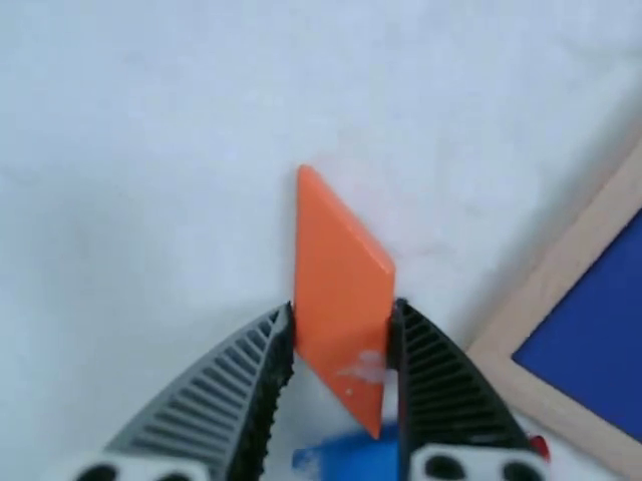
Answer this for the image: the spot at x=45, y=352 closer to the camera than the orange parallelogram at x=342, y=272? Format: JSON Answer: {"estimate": false}
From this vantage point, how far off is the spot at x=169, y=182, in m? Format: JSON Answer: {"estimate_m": 0.116}
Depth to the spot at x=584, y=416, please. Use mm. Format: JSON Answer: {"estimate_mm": 111}
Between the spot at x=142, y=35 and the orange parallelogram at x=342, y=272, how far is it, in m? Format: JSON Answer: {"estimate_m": 0.073}
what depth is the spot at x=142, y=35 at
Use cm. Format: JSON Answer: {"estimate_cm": 10.7}
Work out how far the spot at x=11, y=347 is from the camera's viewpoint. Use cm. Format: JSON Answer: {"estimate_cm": 13.7}
